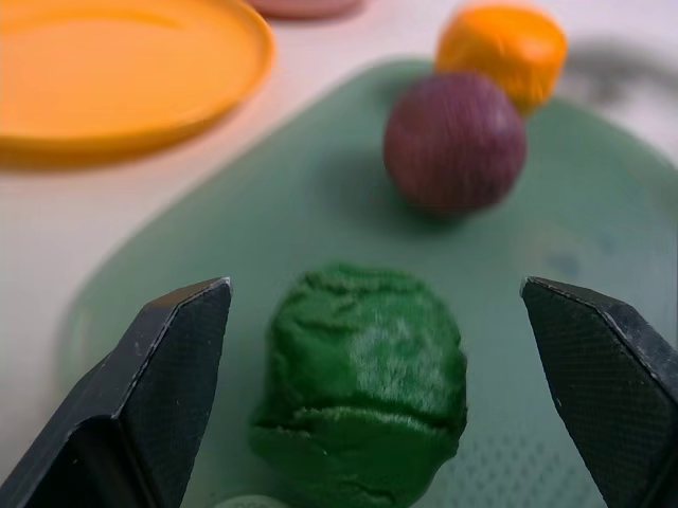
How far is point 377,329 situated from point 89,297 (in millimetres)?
110

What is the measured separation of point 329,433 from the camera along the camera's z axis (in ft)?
0.300

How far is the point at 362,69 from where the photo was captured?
28.7cm

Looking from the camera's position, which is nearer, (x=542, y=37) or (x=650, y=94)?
(x=542, y=37)

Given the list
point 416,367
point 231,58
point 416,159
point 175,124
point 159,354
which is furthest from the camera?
point 231,58

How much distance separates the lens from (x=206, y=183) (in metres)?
0.196

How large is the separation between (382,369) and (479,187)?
104 mm

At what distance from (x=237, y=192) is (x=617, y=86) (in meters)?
0.305

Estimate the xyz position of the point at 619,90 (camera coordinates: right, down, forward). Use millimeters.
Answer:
(212, -125, 312)

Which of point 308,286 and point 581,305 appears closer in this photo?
point 581,305

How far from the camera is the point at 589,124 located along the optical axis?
0.270m

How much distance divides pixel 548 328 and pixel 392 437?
0.041 m

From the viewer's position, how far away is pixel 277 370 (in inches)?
3.91

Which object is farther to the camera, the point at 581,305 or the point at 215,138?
the point at 215,138

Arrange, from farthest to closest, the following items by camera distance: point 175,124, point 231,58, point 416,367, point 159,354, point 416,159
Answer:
point 231,58 > point 175,124 > point 416,159 > point 416,367 > point 159,354

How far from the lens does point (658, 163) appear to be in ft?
0.821

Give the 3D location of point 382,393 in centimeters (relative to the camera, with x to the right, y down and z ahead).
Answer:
(1.0, 3.0, 9.1)

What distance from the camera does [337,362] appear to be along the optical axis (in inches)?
3.72

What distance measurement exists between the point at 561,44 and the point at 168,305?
24.4 centimetres

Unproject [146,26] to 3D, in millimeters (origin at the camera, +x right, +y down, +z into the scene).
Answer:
(-132, -158, 283)

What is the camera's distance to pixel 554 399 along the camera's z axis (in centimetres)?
8.8

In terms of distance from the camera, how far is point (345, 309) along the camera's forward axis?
0.334 feet

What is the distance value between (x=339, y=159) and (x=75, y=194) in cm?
12.4
